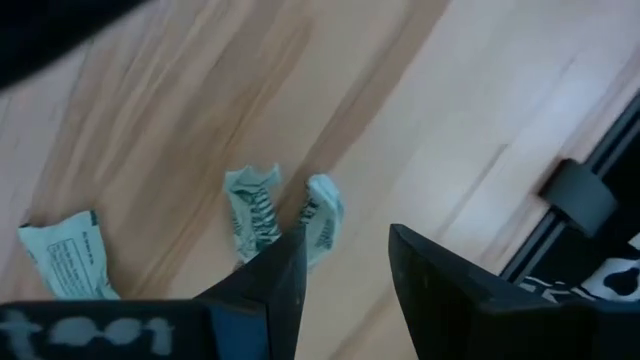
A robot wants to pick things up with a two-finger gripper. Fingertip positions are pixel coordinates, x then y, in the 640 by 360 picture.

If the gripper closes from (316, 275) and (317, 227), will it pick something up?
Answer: No

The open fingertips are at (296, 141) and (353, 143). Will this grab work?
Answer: No

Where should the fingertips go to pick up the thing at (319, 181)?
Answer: [[260, 277], [387, 170]]

